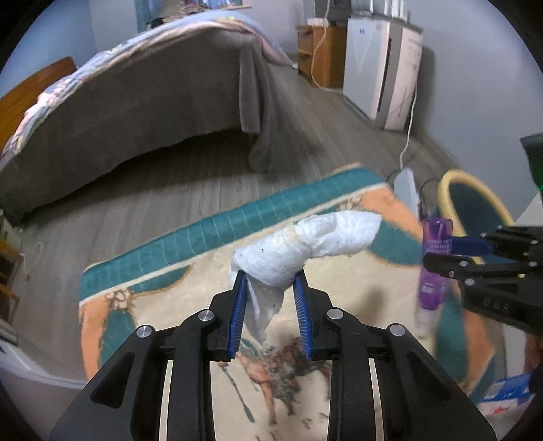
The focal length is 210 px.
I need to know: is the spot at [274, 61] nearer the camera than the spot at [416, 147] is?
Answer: yes
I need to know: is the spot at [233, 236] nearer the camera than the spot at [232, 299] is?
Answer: no
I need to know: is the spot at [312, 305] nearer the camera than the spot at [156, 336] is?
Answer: no
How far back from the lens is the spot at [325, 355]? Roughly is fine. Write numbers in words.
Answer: six centimetres
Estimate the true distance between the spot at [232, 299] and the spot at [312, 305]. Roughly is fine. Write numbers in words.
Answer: three centimetres
